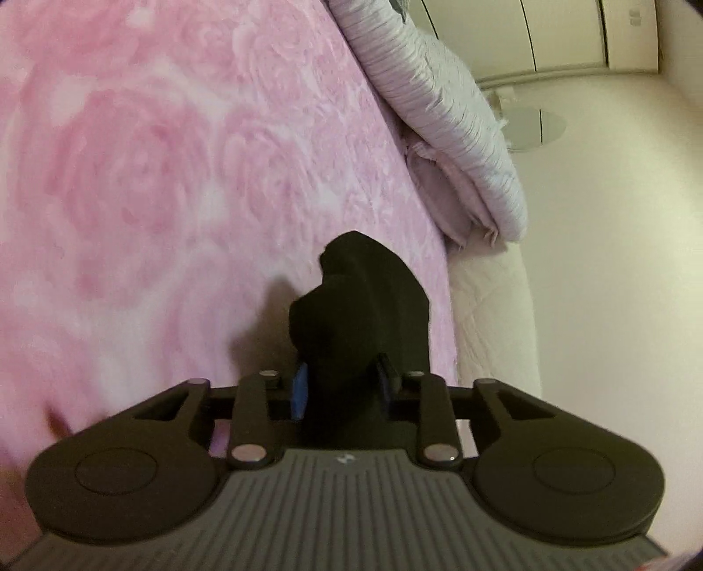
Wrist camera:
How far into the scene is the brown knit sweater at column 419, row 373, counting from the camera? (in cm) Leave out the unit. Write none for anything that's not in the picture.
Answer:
none
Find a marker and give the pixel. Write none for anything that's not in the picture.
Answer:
none
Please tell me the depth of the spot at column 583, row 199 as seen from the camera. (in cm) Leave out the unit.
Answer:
116.0
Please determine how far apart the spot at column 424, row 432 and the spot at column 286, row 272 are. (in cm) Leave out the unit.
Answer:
17.1
